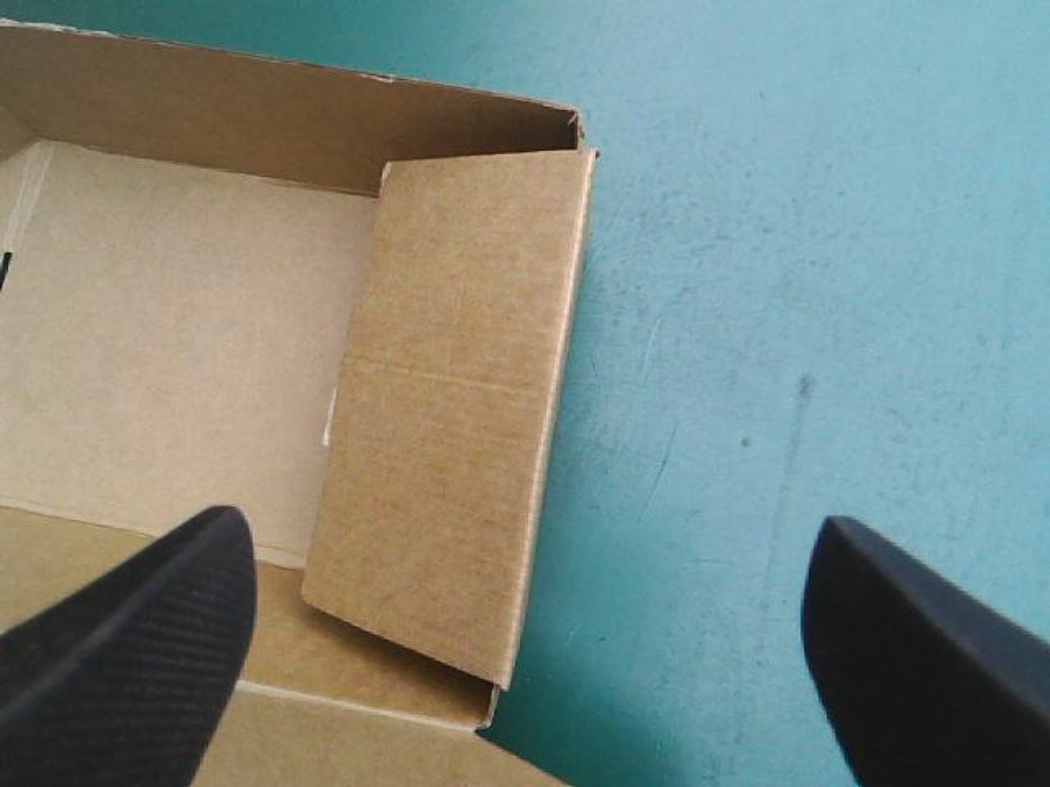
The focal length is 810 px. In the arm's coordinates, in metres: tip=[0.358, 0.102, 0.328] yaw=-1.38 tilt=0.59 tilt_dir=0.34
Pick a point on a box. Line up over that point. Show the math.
Box: pixel (289, 286)
Going straight down, the gripper lands at: (572, 548)
Offset right in the picture ≈ -0.137 m
Offset up in the picture ≈ 0.120 m
Picture right, in the arm's axes = (cos(yaw), sin(yaw)) = (cos(-1.38), sin(-1.38)) = (0.190, -0.982)
Picture up, in the arm's axes = (-sin(yaw), cos(yaw)) = (0.982, 0.190)
Move = offset right × picture right + offset up × picture up = -0.137 × (0.190, -0.982) + 0.120 × (0.982, 0.190) = (0.092, 0.157) m
Target = tip + move = (0.358, 0.102) + (0.092, 0.157) = (0.450, 0.259) m
Length of the move = √(0.092² + 0.157²) = 0.182 m
Lined up already (within 0.02 m)? 0.182 ≥ 0.02, so no
